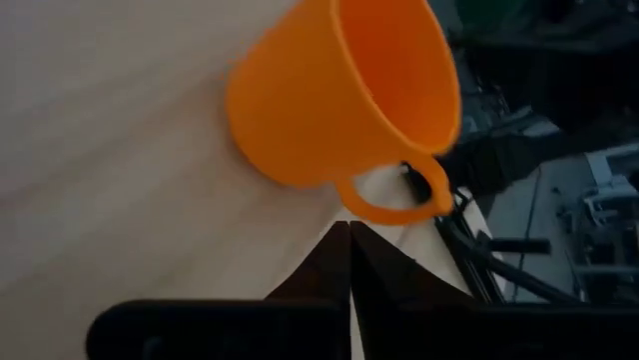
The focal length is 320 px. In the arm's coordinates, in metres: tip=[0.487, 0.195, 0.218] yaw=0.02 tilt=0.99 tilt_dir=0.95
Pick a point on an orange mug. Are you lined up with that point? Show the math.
Orange mug: at (342, 91)
Spot straight below the gripper: (245, 262)
Error right in the picture: about -0.014 m (as if seen from straight overhead; perspective puts the point's pixel right of the landing spot)
Error up in the picture: about 0.047 m
Picture right, in the arm's axes = (cos(yaw), sin(yaw)) = (cos(0.02), sin(0.02)) = (1.000, 0.020)
Picture up, in the arm's axes = (-sin(yaw), cos(yaw)) = (-0.020, 1.000)
Move = error right * picture right + error up * picture up = -0.014 * (1.000, 0.020) + 0.047 * (-0.020, 1.000) = (-0.015, 0.047) m
Target = tip + move = (0.487, 0.195) + (-0.015, 0.047) = (0.472, 0.242) m
Length of the move = sqrt((-0.015)^2 + 0.047^2) = 0.049 m
Lined up (within 0.02 m)? 0.049 >= 0.02, so no
